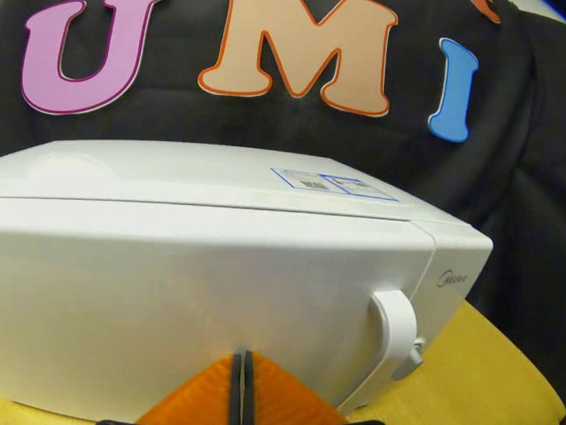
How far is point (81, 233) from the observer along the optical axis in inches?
3.10

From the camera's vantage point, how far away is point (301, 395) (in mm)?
93

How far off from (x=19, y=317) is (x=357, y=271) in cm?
16.1

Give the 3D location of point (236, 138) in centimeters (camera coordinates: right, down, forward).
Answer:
(-7.4, -13.9, 44.8)

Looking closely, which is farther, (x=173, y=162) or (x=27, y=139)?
(x=27, y=139)

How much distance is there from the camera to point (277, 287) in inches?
4.27

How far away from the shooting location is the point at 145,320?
0.323 feet

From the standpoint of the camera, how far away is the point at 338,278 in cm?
11.5

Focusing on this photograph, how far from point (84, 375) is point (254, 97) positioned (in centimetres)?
45.4

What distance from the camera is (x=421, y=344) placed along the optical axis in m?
0.169

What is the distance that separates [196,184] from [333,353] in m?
0.128

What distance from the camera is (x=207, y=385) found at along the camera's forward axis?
3.69 inches

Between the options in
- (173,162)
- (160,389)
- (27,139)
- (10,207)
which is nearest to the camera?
(10,207)

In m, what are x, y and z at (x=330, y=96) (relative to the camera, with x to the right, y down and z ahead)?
(0.088, -0.226, 0.447)

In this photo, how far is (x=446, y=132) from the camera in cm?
52.9

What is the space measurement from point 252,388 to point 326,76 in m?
0.488

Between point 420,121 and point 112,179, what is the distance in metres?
0.564

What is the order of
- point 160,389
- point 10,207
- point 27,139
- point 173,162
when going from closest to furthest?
point 10,207 → point 160,389 → point 173,162 → point 27,139

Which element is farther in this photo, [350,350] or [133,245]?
[350,350]

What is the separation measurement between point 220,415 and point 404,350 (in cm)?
8.9

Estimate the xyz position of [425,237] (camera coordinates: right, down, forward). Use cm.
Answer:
(7.3, 1.2, 13.1)

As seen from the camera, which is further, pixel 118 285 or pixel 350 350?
pixel 350 350

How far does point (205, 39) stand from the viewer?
36.1 centimetres
